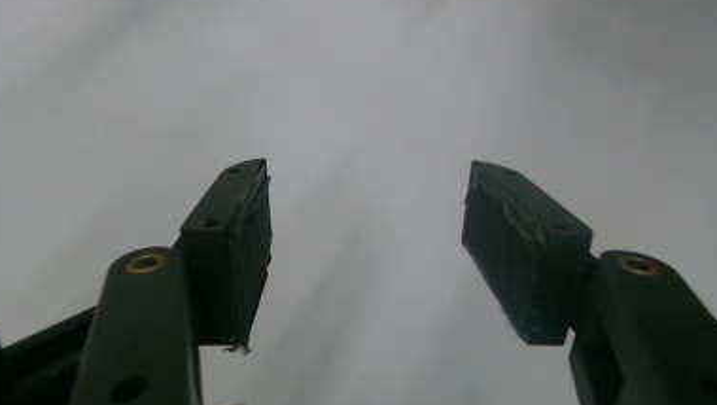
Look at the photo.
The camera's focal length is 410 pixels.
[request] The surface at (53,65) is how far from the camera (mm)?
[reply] 185 millimetres.
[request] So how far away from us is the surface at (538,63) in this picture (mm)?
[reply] 223 millimetres.
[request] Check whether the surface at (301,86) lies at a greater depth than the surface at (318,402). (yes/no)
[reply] Yes.
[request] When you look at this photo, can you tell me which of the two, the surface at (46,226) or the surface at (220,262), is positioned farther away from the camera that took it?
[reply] The surface at (46,226).
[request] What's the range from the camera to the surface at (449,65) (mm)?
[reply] 215 millimetres.
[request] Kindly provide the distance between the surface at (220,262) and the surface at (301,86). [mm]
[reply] 140 millimetres.
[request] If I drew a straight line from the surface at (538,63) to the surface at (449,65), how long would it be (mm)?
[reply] 50 millimetres.
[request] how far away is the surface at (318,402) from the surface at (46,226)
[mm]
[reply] 127 millimetres.
